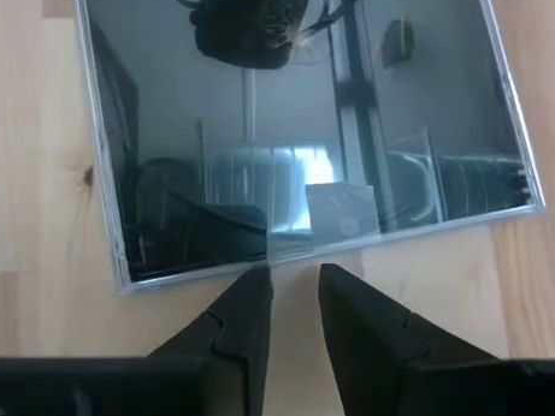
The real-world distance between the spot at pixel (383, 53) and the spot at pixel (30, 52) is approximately 4.3 inches.
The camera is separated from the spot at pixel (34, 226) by 4.1 inches.
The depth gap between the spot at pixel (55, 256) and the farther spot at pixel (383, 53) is 1.1 inches.
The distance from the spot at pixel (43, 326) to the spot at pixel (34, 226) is 1.1 inches.
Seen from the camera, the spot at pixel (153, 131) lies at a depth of 4.4 inches.
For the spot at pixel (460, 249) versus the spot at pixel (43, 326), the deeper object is the spot at pixel (460, 249).
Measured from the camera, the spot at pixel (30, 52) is 4.4 inches away.
